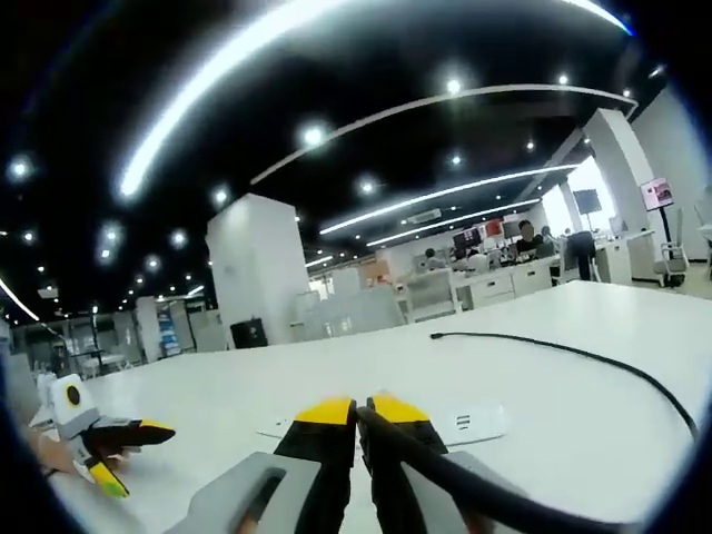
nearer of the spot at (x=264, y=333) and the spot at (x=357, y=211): spot at (x=264, y=333)
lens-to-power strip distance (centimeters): 19
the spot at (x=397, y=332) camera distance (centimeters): 75
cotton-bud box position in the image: can't see any cotton-bud box
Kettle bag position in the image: not in view
